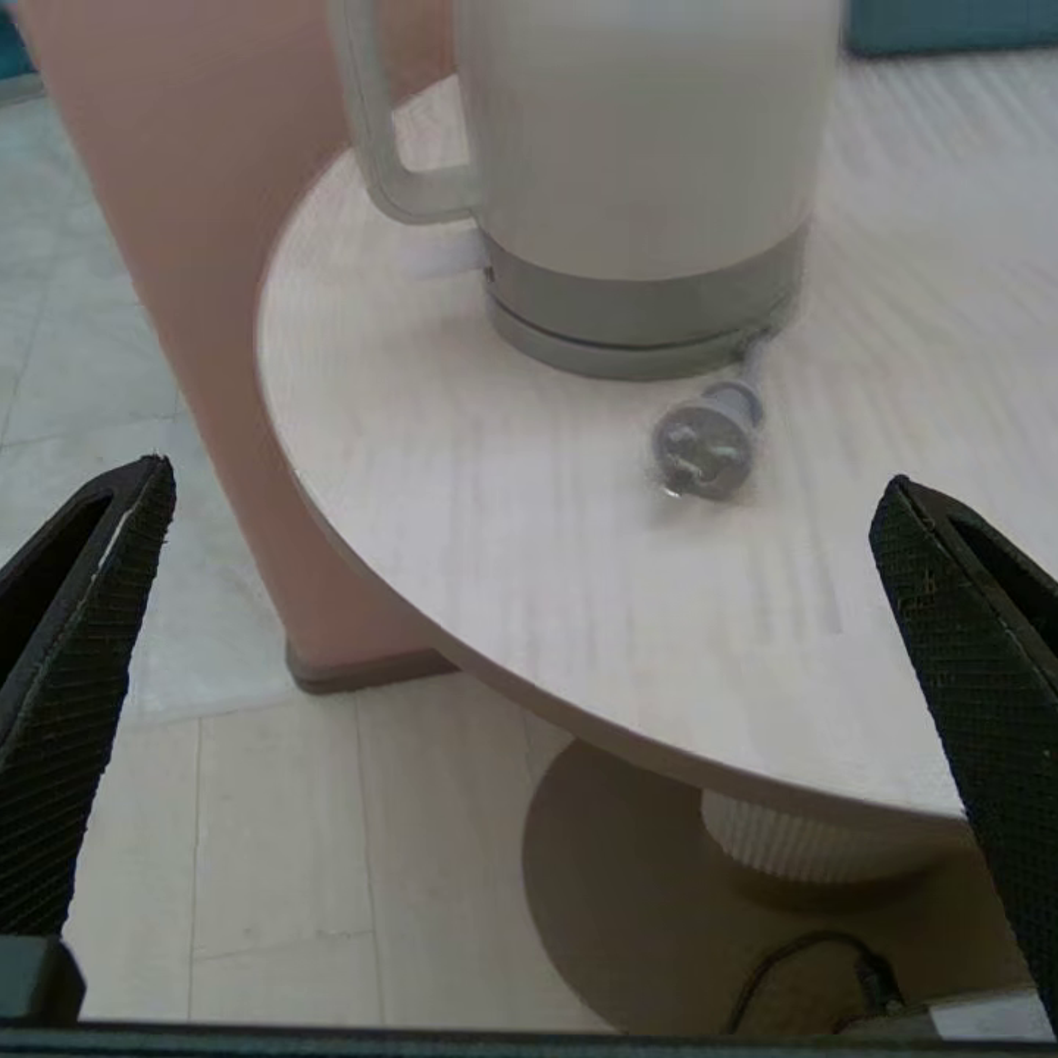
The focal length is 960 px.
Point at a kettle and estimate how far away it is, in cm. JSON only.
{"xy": [639, 162], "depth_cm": 32.5}
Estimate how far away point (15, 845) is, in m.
0.081
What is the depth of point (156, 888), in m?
1.096
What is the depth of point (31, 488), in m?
1.585
